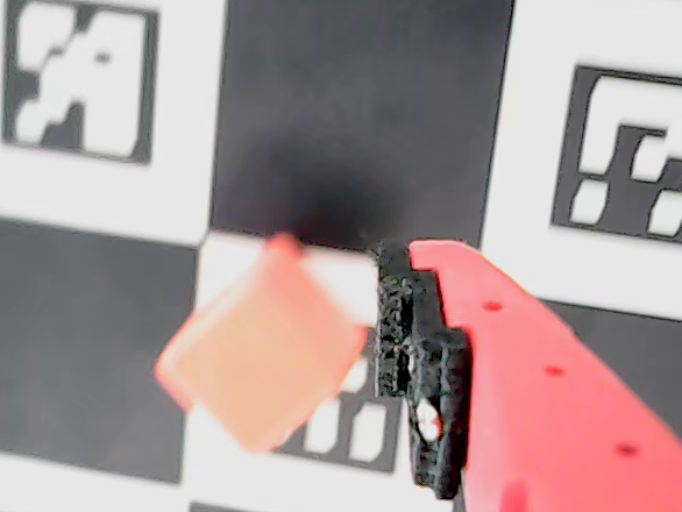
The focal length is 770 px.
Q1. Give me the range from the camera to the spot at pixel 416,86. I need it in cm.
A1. About 17.6 cm from the camera.

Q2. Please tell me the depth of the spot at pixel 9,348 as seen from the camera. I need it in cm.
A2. That's 22.0 cm.

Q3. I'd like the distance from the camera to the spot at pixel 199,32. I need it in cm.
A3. Somewhere near 18.4 cm.

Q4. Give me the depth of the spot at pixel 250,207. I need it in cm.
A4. Maybe 19.3 cm.

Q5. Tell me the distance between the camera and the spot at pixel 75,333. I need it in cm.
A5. The spot at pixel 75,333 sits about 21.4 cm away.

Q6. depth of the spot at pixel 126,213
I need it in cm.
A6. That's 20.1 cm.

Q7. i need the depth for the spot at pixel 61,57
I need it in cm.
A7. Looks like 19.4 cm.

